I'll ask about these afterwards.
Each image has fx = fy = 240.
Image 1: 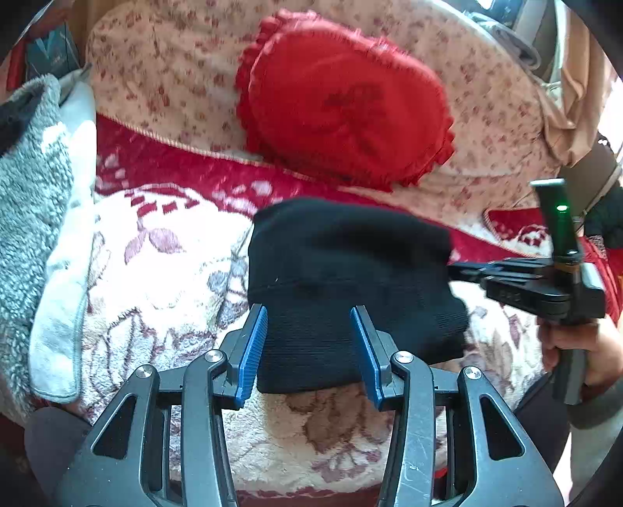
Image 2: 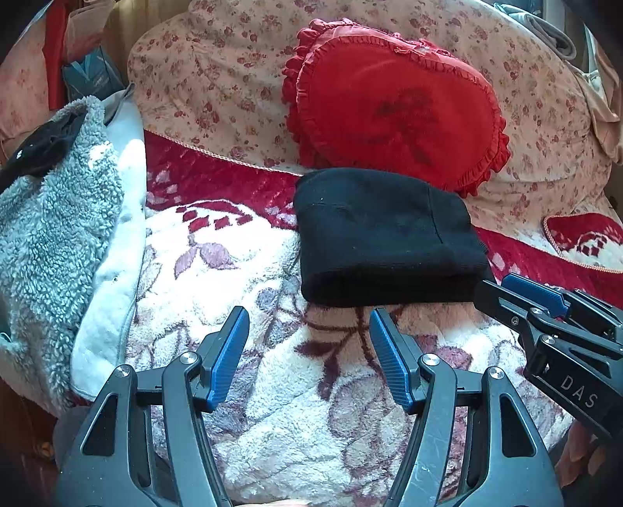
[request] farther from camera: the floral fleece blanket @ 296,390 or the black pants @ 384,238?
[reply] black pants
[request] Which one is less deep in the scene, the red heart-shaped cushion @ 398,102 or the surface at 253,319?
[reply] surface at 253,319
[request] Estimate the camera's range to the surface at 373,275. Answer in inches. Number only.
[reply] 6.7
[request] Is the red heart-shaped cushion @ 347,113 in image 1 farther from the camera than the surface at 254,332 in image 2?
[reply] Yes.
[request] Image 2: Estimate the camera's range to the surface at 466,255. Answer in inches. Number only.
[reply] 7.5
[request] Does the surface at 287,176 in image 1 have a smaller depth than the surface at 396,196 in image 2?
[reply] No.
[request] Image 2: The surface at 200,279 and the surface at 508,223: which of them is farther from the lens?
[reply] surface at 508,223
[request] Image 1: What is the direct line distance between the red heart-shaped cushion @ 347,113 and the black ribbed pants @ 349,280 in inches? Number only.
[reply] 11.6
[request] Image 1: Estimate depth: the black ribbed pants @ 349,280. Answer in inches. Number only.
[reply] 7.1
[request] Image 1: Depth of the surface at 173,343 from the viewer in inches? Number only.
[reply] 6.5
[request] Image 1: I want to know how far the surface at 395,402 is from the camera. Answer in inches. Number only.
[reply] 2.5
